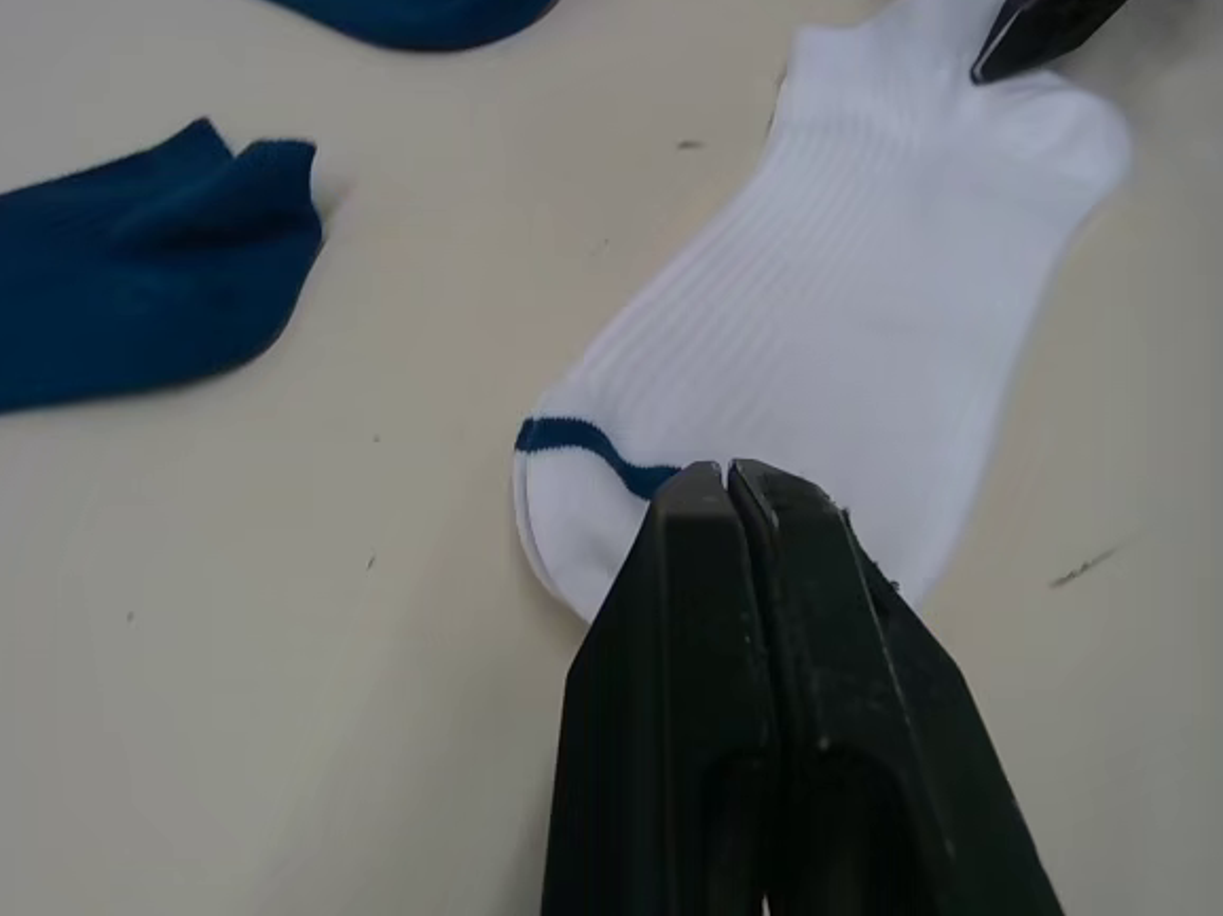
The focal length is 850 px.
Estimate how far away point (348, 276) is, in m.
0.21
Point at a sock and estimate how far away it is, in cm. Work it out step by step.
Location: (832, 335)
Endpoints: (706, 231), (993, 433)
Size in pixels = sqrt((993 - 706)^2 + (433 - 231)^2) = 351 px
Real size: about 8.1 cm
Distance from the camera = focal length * real size / size in pixels = 850 * 8.1 / 351 = 19.6 cm
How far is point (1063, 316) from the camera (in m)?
0.20
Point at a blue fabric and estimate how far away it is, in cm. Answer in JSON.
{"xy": [140, 271], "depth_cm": 20.2}
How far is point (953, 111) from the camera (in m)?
0.24
